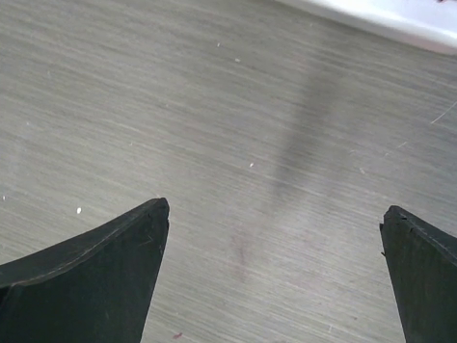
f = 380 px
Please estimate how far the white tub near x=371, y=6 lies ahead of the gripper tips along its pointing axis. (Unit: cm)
It's 7.9 cm.

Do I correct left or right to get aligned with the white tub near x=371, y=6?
Looks like right.

